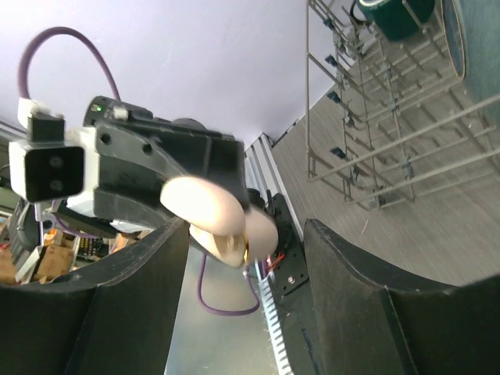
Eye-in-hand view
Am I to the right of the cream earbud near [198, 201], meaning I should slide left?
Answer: yes
